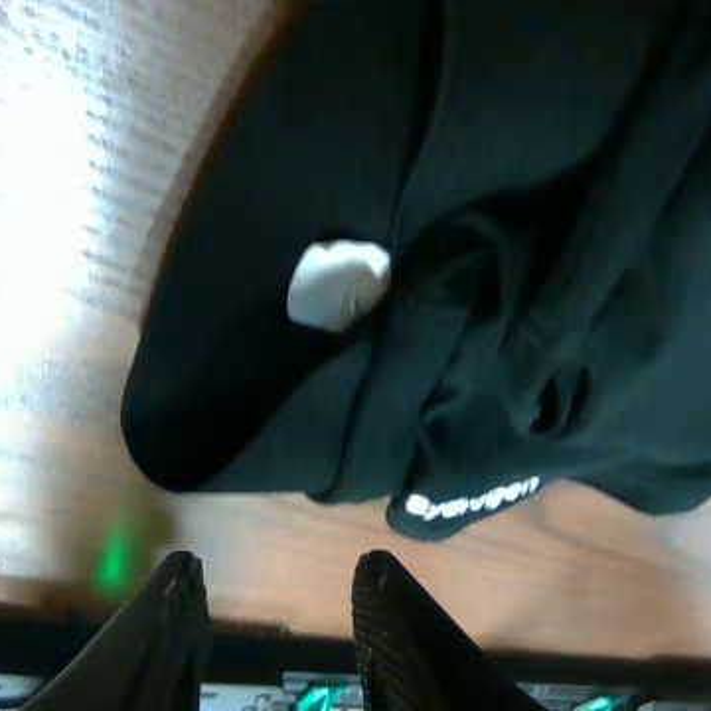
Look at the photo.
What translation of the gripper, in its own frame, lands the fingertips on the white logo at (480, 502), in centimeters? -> Right by 6.8 centimeters, down by 6.7 centimeters and forward by 10.2 centimeters
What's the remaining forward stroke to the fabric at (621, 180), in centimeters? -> ~9.1 centimeters
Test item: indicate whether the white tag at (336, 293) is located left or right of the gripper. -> Right
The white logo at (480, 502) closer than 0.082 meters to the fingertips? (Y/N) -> N
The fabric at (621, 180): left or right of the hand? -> Right
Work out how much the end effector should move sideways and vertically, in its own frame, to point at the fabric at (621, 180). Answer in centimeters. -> Right by 8.5 centimeters and up by 4.2 centimeters
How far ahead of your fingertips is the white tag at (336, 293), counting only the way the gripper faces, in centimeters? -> ~9.5 centimeters
